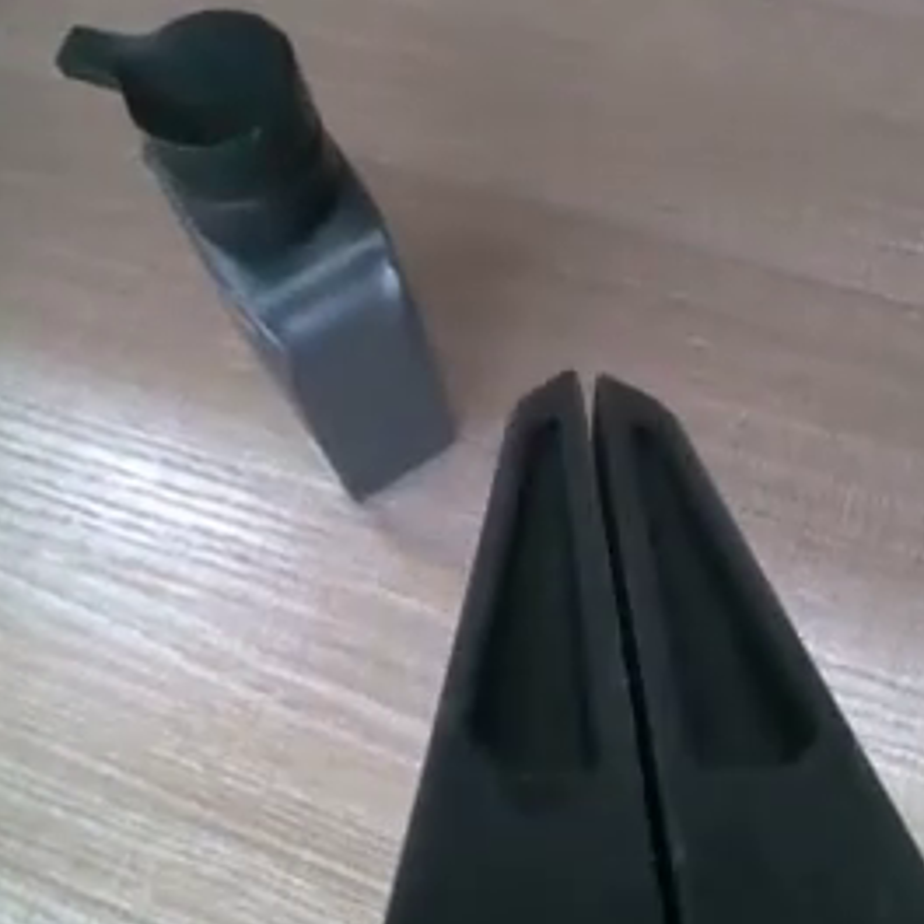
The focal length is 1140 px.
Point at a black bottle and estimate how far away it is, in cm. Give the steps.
Position in the image: (267, 197)
Edges: (211, 271), (353, 175)
Apparent size = sqrt((353 - 211)^2 + (271 - 175)^2) = 171 px
True size ≈ 3.6 cm
Depth = focal length * true size / apparent size = 1140 * 3.6 / 171 = 24.0 cm
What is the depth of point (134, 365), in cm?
34.6
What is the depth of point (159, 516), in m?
0.33
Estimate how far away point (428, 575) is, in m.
0.31
